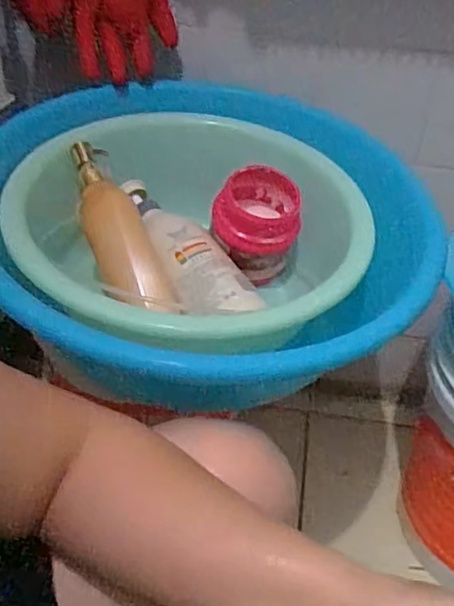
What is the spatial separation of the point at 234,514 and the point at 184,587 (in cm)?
4.8

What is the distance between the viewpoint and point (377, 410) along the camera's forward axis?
1083mm

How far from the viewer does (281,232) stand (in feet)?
2.16

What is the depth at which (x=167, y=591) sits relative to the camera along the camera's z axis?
0.35 meters

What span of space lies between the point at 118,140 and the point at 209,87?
145 millimetres

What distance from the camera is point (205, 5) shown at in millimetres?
840

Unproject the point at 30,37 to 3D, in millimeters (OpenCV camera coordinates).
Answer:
(-233, -316, 732)

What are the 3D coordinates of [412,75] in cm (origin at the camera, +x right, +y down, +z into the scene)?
(24.8, -30.5, 80.7)

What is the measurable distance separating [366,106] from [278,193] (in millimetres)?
283

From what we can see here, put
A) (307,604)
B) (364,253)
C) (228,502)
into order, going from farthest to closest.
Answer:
1. (364,253)
2. (228,502)
3. (307,604)

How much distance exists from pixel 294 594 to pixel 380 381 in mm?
727

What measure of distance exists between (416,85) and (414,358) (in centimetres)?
41.9

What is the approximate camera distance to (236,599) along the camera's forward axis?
0.34 metres

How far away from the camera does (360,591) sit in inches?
13.19

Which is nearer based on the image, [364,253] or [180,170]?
[364,253]

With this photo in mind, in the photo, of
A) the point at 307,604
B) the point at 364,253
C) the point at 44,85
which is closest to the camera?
the point at 307,604

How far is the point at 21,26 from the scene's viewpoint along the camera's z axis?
2.358 ft

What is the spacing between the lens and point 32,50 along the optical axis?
2.429 ft

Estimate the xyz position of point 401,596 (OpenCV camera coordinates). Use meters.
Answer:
(0.094, 0.158, 0.331)

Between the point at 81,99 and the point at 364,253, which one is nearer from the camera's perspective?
the point at 364,253

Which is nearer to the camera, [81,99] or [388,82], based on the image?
[81,99]

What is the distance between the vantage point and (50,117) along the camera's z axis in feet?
2.34

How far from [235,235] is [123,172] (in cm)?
20.6
